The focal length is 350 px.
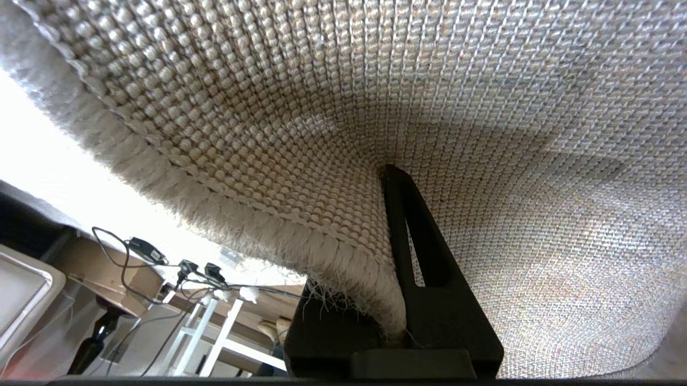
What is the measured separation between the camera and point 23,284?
0.820 m

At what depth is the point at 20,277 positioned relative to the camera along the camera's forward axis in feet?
2.690

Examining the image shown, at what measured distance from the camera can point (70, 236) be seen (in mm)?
930
